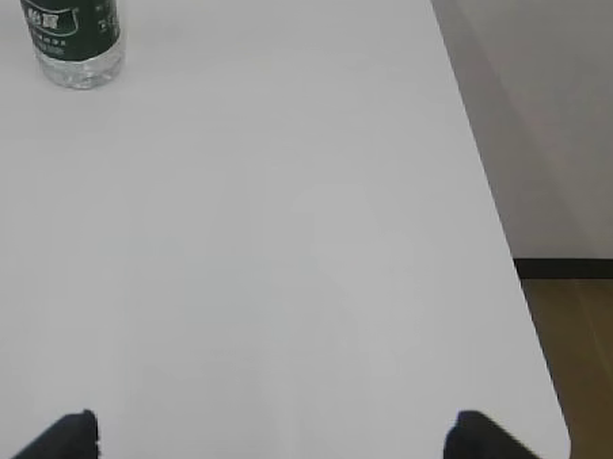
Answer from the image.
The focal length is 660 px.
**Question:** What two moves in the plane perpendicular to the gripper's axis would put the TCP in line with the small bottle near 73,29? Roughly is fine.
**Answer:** left: 11 centimeters / up: 5 centimeters

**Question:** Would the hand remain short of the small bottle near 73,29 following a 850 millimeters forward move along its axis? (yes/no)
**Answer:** no

